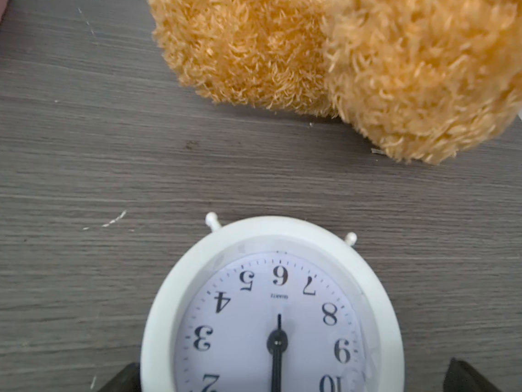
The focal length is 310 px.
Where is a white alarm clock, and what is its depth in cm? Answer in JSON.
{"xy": [274, 350], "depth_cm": 10.4}
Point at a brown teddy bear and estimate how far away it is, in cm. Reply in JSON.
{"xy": [417, 46], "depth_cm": 7.6}
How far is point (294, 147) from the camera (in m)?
0.21
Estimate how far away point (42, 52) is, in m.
0.21
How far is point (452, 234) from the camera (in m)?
0.20
